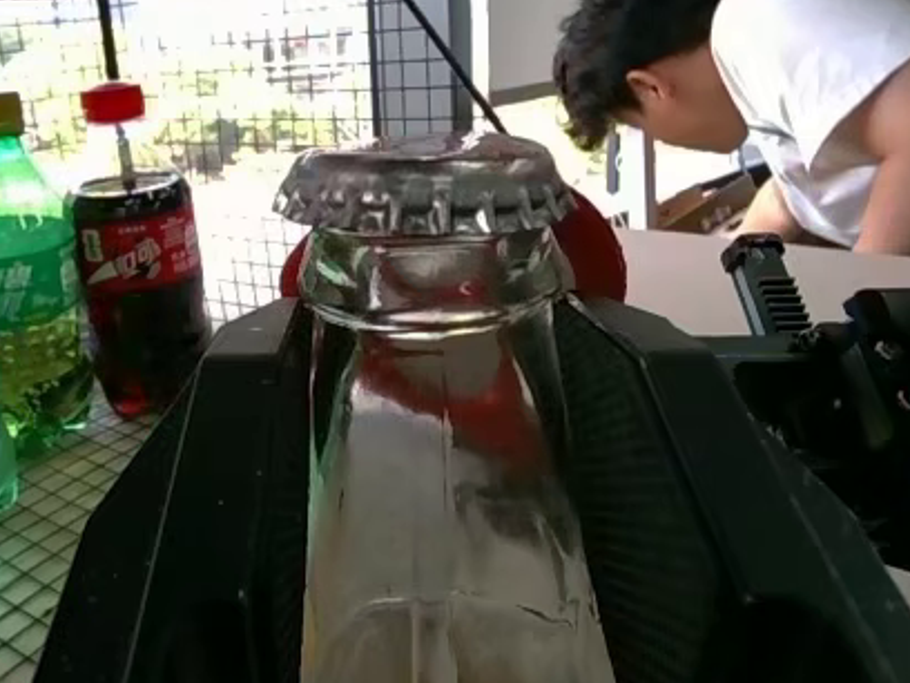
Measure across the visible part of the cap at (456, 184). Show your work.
Real size ≈ 3.0 cm
Edges: (279, 190), (562, 181)
Size in the image = √((562 − 279)² + (190 − 181)²) = 283 px
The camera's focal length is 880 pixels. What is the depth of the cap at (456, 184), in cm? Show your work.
Depth = focal length × real size / size in the image = 880 × 3.0 / 283 = 9.3 cm
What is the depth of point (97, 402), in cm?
44.8
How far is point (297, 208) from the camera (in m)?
0.094
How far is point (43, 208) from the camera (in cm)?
38.6
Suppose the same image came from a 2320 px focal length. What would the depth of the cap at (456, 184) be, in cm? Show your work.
Depth = focal length × real size / size in the image = 2320 × 3.0 / 283 = 24.6 cm
